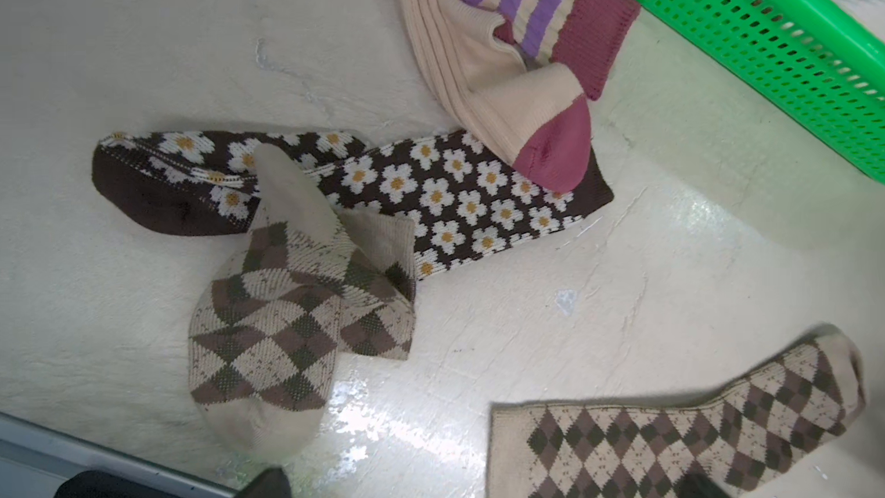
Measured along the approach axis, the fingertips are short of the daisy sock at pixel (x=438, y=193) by 160 mm.
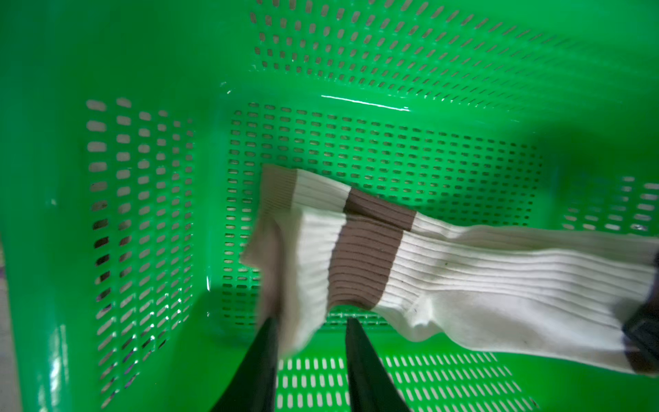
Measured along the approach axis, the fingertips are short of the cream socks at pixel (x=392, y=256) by 75 mm.
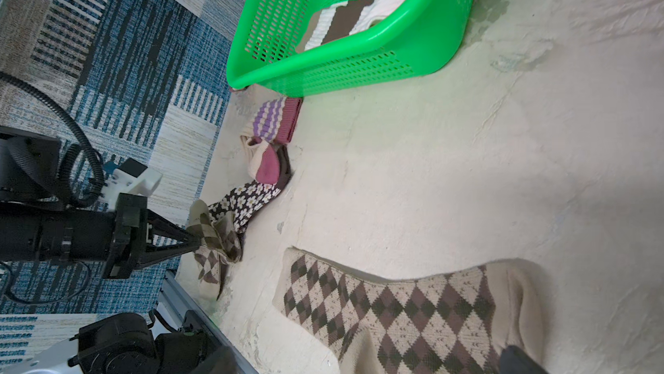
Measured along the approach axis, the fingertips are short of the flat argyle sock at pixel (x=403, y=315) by 116 mm.
